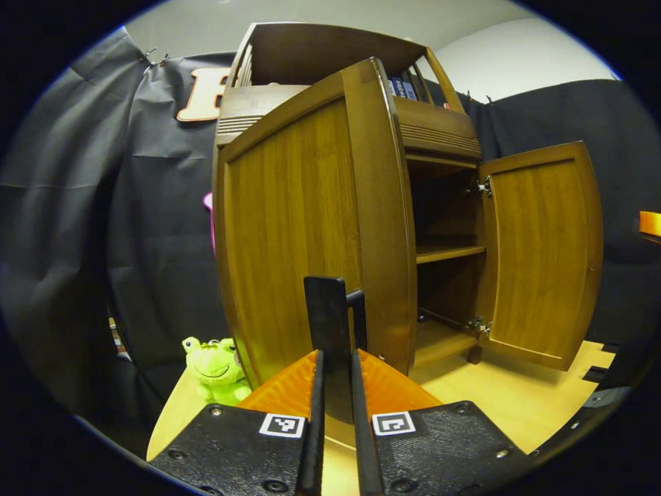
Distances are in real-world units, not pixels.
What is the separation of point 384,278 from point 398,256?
2.0 cm

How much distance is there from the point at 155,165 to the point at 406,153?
2.388ft

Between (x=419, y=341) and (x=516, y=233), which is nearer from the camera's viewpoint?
(x=516, y=233)

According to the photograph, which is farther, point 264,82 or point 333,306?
point 264,82

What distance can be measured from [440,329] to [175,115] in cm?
119.4

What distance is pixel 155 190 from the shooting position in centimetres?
56.9

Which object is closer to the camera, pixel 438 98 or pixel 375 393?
pixel 375 393

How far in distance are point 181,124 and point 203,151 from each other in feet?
0.531

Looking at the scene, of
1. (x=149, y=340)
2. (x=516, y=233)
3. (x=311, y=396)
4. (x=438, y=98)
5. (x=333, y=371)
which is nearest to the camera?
(x=311, y=396)

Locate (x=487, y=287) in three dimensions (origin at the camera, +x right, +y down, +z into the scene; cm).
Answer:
(36.8, 10.5, 45.9)

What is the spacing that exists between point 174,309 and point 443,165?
2.850 feet

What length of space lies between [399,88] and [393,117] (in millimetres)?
701

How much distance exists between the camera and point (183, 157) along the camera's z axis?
2.036 feet

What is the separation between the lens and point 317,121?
175 mm

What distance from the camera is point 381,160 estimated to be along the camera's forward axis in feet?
0.450

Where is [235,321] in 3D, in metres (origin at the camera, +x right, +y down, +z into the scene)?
(-0.144, 0.126, 0.321)

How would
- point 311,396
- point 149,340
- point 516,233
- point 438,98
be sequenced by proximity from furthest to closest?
point 438,98 → point 149,340 → point 516,233 → point 311,396

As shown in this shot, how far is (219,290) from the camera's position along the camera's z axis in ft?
2.316

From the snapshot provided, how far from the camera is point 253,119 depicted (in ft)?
1.024

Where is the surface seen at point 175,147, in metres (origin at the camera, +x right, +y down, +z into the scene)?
(-0.520, -0.379, 0.598)

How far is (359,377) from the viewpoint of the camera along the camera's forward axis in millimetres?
99

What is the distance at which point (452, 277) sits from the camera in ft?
1.962

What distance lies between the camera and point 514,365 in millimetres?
418
